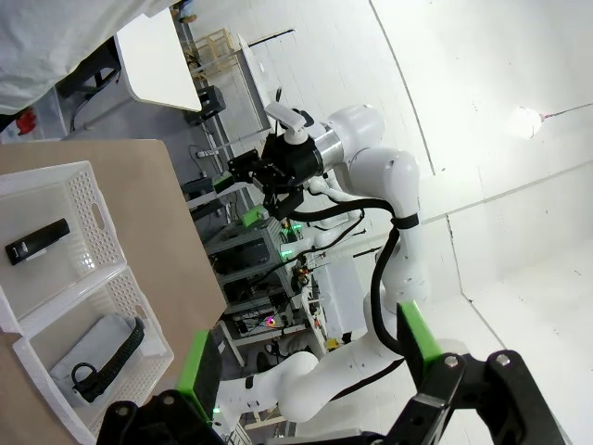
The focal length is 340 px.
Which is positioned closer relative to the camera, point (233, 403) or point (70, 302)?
point (70, 302)

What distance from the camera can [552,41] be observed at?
10.296ft

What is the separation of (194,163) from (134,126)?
0.969 metres

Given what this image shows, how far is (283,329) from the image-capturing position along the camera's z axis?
305.2cm

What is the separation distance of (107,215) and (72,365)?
0.914 ft

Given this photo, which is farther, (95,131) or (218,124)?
(218,124)

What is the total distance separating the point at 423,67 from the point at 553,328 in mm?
3429

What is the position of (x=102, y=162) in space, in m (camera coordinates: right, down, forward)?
(-0.453, -0.150, 0.677)

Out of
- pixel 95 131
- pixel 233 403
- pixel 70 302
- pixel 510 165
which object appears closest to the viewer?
pixel 70 302

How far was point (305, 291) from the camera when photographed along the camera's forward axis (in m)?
2.731

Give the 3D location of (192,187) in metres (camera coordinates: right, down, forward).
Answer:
(-0.834, -0.314, 2.544)

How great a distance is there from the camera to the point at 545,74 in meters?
3.320

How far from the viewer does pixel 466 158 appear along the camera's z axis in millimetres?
3874

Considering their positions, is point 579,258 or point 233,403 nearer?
point 233,403

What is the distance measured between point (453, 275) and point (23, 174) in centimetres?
478.6

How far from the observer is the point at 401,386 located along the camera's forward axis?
2971 millimetres

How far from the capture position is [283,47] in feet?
12.391

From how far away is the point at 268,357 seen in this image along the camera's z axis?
3.193m

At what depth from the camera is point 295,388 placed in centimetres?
81.6

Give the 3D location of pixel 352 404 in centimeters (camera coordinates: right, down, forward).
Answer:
(53.9, 176.7, 302.2)

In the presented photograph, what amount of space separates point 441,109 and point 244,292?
3.145 m

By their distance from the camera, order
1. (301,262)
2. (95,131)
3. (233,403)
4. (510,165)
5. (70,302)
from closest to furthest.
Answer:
(70,302), (233,403), (95,131), (301,262), (510,165)

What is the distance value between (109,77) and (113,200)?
1469 millimetres
